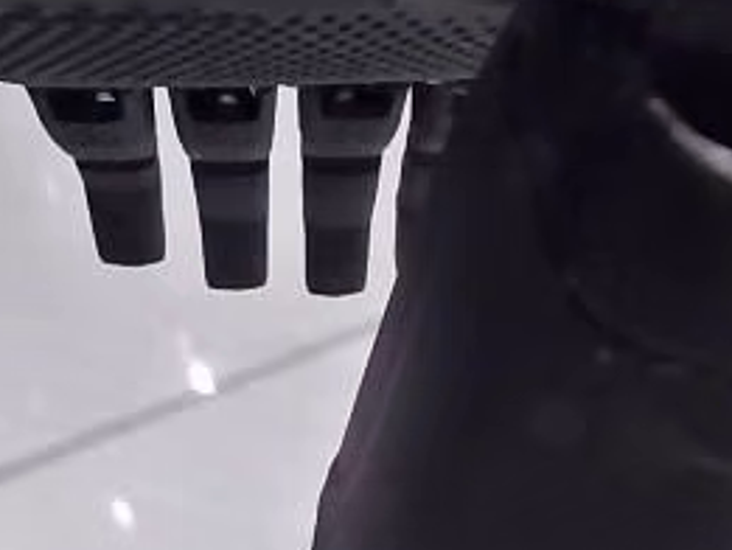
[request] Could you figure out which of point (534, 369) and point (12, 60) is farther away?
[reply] point (12, 60)
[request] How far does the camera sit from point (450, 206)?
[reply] 51 mm
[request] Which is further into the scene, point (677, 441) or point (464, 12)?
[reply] point (464, 12)
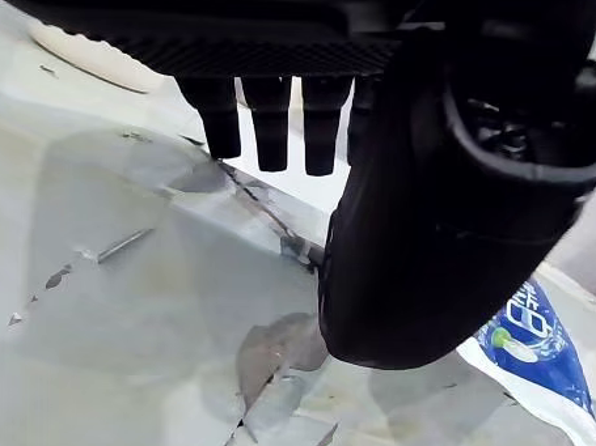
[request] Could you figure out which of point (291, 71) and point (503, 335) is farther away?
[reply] point (503, 335)
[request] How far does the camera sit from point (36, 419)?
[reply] 151 mm
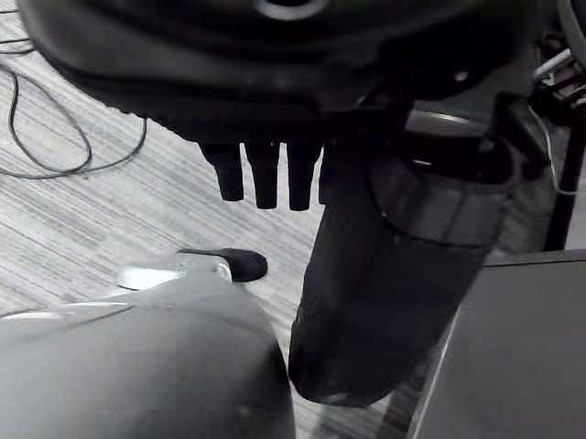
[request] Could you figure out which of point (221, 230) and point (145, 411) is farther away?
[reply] point (221, 230)
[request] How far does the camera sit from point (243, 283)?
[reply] 585 mm
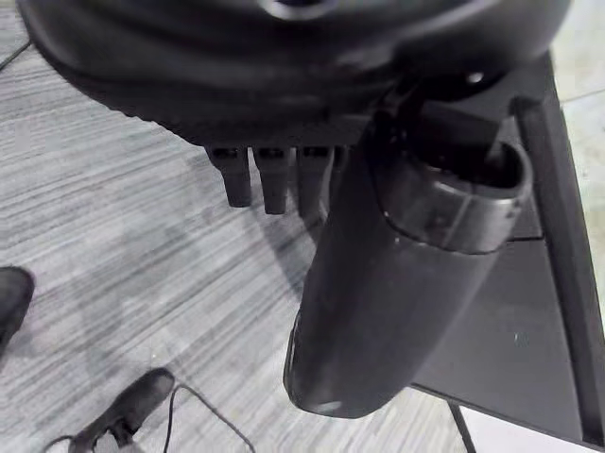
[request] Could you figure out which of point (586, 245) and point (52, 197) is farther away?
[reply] point (52, 197)
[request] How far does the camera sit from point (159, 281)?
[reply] 607 mm
